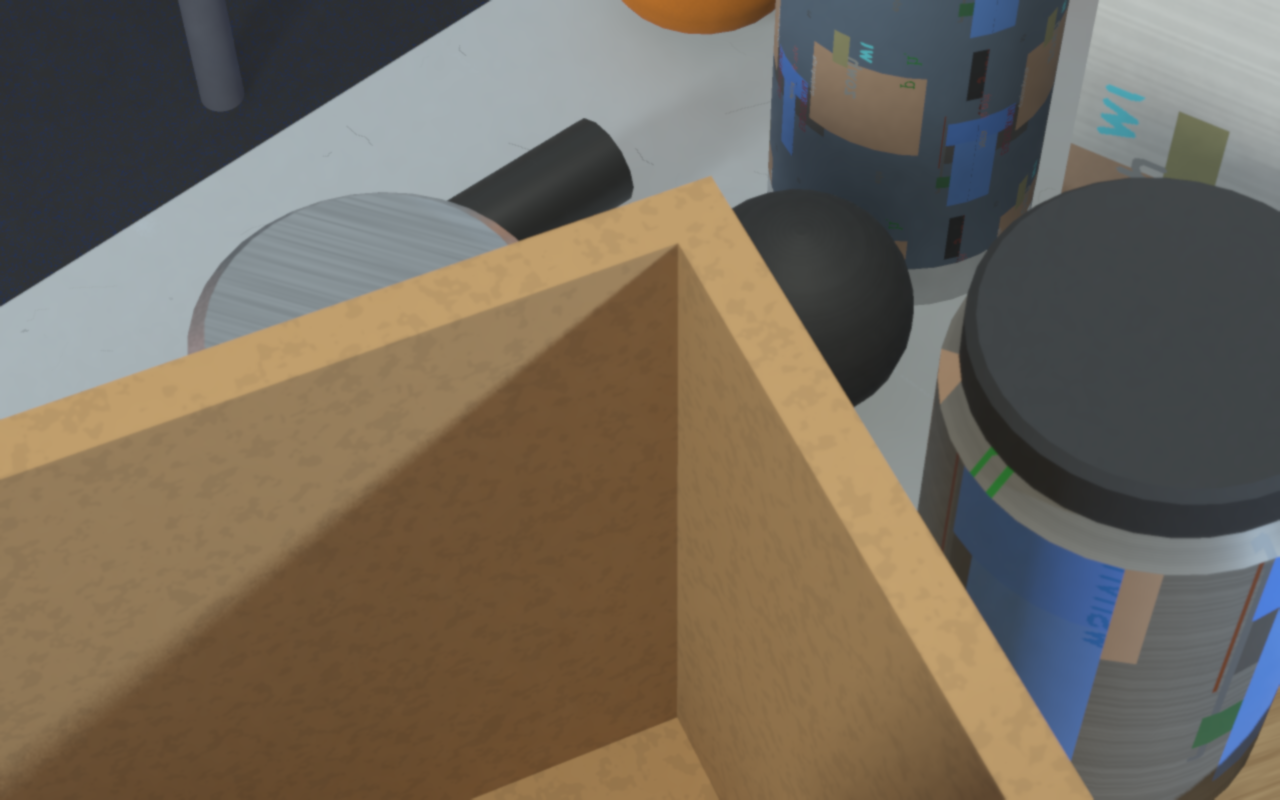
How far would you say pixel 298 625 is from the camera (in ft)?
1.478

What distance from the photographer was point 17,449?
386 millimetres

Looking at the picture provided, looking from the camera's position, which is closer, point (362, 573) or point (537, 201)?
point (362, 573)

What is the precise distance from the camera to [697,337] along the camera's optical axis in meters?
0.419

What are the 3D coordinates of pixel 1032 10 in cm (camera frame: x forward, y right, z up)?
(54.5, 8.9, 8.8)

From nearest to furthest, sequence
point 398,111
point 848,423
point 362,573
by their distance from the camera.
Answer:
1. point 848,423
2. point 362,573
3. point 398,111

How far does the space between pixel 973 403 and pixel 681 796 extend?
0.440ft

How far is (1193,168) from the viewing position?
1.601 feet

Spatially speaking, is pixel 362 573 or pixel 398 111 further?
pixel 398 111

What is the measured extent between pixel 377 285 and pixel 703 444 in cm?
8.5

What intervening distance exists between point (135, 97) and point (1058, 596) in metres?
1.197

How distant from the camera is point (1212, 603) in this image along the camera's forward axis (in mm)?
444

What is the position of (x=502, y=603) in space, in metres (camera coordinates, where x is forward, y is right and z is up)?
(0.475, -0.027, -0.040)

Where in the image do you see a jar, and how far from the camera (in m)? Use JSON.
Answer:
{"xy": [1123, 474], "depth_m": 0.424}

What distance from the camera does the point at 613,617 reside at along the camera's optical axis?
498 mm

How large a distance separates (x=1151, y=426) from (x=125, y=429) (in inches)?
7.05

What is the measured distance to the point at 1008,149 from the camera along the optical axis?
22.94 inches

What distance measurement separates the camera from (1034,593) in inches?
17.91
